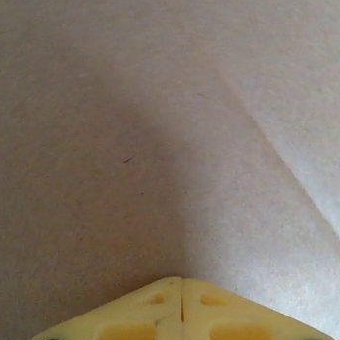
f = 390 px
Is point <73, 267> at less than 4 cm from the camera? Answer yes or no.
No
depth of the box near <107, 97>
8.3 cm
Depth estimate for point <106, 147>, please.
8.5 cm
Estimate depth: point <58, 183>.
8.4 cm
Measure the box near <107, 97> to point <58, 183>, straight line.
2.1 cm
Give the depth of point <161, 131> relative to the camera.
8.8 cm
Find the distance between point <205, 36> and the camera.
8.6 cm
Estimate the real-world distance between point <81, 73> and point <106, 147>.
1.6 cm
